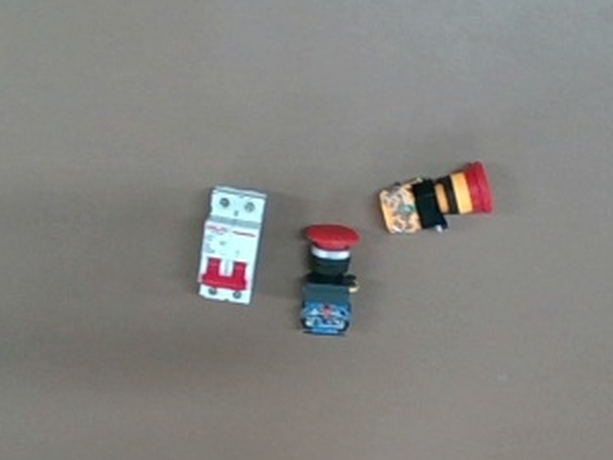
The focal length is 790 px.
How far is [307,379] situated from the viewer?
0.618 metres

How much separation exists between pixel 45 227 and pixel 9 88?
10.2cm

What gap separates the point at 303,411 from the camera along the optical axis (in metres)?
0.624

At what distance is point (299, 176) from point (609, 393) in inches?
11.75

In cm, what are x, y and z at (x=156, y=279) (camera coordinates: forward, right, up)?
(60.9, -11.4, -3.8)

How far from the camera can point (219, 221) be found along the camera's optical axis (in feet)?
1.777

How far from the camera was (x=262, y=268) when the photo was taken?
1.978ft

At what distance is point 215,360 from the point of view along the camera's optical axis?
0.619 meters

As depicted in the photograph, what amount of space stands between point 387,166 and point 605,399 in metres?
0.255

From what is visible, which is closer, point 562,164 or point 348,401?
point 562,164

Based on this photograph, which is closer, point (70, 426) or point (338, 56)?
point (338, 56)

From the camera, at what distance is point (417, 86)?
57.3 cm

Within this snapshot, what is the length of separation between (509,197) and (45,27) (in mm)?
351

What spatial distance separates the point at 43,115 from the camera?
590 mm

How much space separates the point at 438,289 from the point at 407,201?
8.1 cm

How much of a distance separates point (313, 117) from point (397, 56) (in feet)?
0.238

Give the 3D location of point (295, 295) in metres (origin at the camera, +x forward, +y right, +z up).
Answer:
(0.605, -0.008, -0.051)

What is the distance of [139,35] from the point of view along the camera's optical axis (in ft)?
1.892

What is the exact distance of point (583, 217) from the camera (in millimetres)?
583

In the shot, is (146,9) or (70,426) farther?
(70,426)

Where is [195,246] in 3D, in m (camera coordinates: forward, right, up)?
(0.603, -0.083, -0.013)
